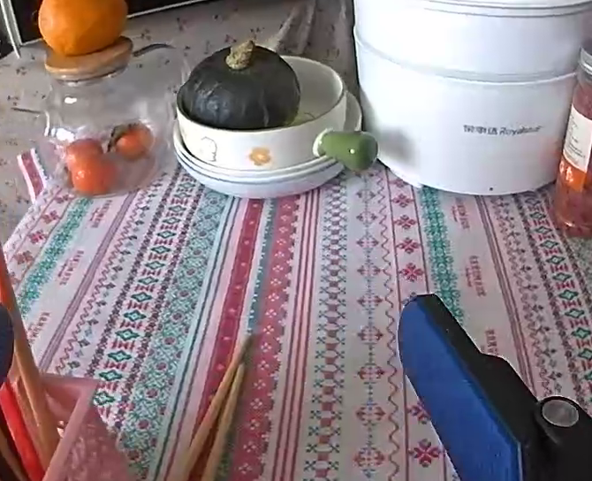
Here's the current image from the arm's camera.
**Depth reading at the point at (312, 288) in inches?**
15.1 inches

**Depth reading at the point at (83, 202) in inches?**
18.5 inches

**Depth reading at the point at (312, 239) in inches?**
16.8 inches

